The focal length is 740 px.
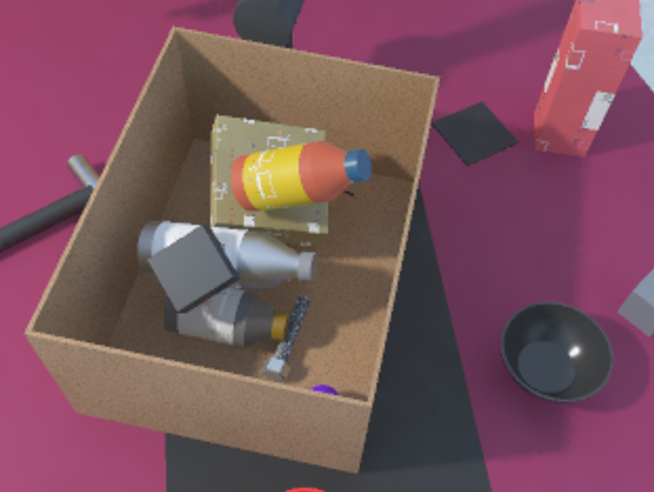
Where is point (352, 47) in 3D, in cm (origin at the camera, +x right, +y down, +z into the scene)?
(3.7, -28.2, 111.3)

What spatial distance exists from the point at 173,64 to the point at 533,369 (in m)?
0.528

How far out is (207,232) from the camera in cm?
72.8

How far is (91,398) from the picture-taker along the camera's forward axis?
72.3 cm

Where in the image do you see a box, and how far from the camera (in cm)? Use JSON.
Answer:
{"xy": [194, 270], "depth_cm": 72.6}

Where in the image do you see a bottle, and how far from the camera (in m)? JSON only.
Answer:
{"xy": [297, 175], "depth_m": 0.722}

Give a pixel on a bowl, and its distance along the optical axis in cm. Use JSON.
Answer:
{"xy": [556, 352], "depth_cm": 82.5}

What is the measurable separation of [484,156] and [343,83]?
9.41 inches

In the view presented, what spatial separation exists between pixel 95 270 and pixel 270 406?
0.237 metres

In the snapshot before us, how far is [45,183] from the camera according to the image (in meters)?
0.946

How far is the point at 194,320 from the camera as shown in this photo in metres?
0.775

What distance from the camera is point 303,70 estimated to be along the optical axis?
33.99 inches

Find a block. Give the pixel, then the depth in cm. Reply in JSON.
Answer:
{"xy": [652, 301], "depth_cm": 81.8}

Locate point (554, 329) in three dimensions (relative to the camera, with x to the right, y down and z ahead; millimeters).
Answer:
(258, 94, 829)

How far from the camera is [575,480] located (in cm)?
74.1

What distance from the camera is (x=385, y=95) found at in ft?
2.837

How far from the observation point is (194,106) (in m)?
0.948

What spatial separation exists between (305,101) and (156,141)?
0.587ft
